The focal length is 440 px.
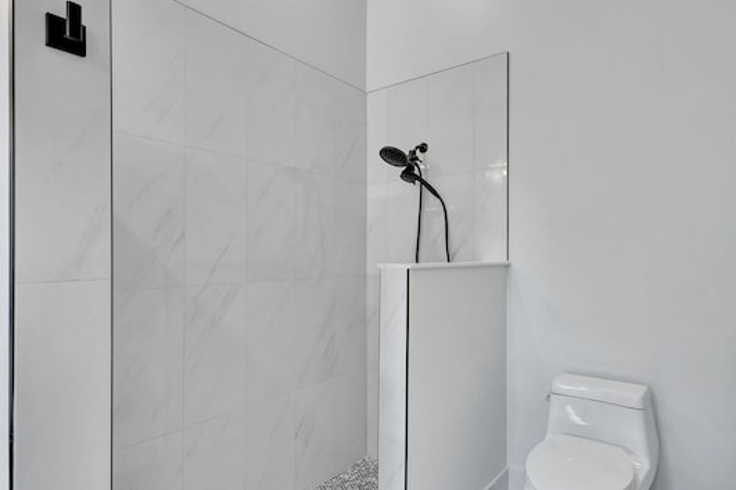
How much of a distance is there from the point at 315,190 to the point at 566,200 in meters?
1.25

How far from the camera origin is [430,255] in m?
2.44

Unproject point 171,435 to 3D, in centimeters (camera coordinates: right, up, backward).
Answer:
(-75, -73, -176)

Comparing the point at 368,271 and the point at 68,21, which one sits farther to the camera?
the point at 368,271

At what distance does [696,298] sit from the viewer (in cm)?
167

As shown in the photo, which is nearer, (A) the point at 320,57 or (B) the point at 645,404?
(B) the point at 645,404

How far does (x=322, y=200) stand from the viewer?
2401 mm

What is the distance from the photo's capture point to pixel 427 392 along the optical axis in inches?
66.3

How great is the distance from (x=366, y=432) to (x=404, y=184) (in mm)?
1499

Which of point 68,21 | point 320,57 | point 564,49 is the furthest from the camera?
point 320,57

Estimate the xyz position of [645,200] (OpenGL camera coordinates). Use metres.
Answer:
(1.17, 0.19, -1.79)

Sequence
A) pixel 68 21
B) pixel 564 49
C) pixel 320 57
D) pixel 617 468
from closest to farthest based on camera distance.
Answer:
1. pixel 68 21
2. pixel 617 468
3. pixel 564 49
4. pixel 320 57

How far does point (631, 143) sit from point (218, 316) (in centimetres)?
191

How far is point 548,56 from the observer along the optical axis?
2048mm

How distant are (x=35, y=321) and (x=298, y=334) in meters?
1.42

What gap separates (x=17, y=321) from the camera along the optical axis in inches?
34.5

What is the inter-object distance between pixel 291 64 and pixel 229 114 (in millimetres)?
495

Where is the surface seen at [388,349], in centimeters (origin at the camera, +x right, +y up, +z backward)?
(8, -39, -163)

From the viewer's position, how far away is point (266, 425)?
2099 mm

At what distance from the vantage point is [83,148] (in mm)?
964

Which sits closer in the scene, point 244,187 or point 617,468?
point 617,468

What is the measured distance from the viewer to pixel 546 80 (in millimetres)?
2053

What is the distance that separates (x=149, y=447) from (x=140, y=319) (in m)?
0.48
